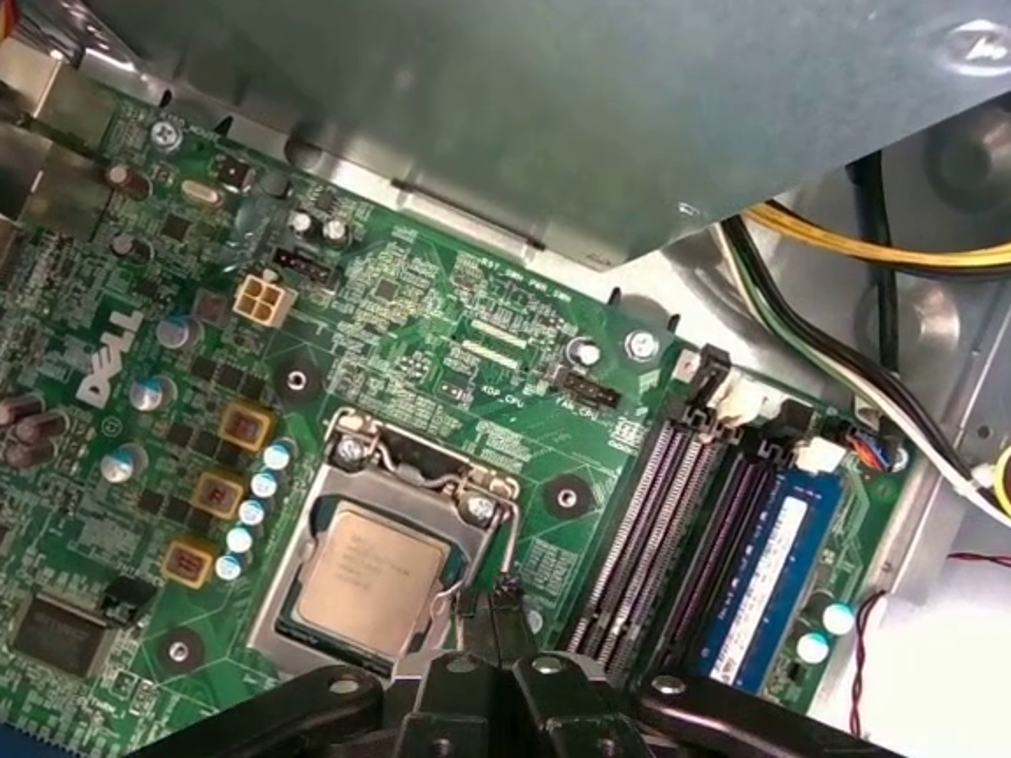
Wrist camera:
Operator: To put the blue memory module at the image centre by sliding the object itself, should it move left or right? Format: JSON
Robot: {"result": "left"}
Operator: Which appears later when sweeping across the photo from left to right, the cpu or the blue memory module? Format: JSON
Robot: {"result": "the blue memory module"}
